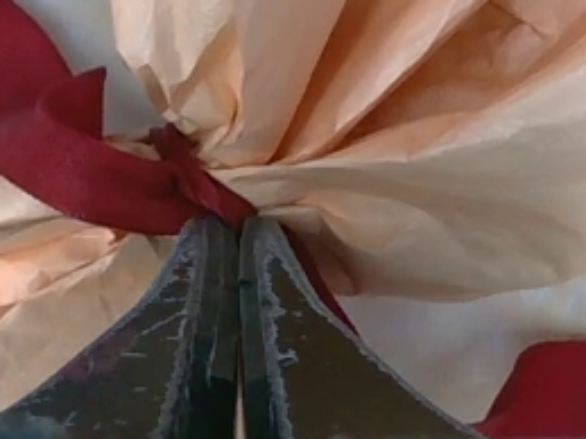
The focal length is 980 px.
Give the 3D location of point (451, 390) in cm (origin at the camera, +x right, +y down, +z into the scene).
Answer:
(3.1, 3.3, 20.1)

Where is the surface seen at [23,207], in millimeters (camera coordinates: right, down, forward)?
(-48, -2, 173)

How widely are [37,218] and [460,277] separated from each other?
74 mm

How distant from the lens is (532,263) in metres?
0.162

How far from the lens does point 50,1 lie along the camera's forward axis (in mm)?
225

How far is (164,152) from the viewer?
152 millimetres

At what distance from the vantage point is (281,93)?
5.60 inches

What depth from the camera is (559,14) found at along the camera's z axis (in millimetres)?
158

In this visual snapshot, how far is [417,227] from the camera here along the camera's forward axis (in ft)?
0.501

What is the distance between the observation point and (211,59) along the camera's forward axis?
139mm

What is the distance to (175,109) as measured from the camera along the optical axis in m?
0.143

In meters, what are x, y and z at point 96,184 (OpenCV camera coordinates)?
(-0.031, -0.006, 0.153)

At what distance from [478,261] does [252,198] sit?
0.040 metres

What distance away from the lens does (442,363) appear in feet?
0.662
